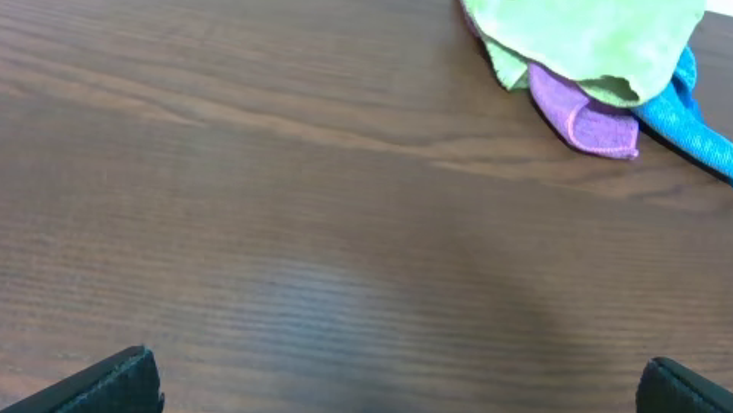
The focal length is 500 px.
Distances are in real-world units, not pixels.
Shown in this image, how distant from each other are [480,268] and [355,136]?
119mm

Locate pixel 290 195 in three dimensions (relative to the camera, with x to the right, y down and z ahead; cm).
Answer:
(-4.3, -0.6, 28.3)

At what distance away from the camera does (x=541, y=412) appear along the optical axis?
0.728 feet

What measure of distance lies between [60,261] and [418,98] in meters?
0.242

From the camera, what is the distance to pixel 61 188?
0.263m

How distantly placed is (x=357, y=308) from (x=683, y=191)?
25.8 cm

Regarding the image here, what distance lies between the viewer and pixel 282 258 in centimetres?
25.6

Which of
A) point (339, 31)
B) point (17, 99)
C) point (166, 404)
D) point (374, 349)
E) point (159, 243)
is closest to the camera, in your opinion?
point (166, 404)

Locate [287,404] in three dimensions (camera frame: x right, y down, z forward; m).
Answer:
(-0.033, 0.084, 0.210)

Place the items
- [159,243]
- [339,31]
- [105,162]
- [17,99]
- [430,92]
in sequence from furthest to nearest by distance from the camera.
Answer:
[339,31], [430,92], [17,99], [105,162], [159,243]

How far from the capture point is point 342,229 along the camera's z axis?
0.273 meters

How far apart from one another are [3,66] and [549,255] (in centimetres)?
35.0

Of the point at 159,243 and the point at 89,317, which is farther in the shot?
the point at 159,243

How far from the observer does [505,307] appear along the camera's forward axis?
0.839 ft

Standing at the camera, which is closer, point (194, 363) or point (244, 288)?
point (194, 363)

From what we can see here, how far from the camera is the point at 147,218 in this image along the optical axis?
0.849ft

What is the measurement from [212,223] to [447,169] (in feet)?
0.479

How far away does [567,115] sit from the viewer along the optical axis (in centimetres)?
34.4

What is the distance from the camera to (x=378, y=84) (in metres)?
0.363

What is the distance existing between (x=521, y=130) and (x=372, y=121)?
11.0 centimetres

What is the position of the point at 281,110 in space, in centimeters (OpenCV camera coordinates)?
(-5.5, -6.3, 32.8)

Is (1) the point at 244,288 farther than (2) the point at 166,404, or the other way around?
(1) the point at 244,288

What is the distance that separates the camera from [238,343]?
0.223 metres
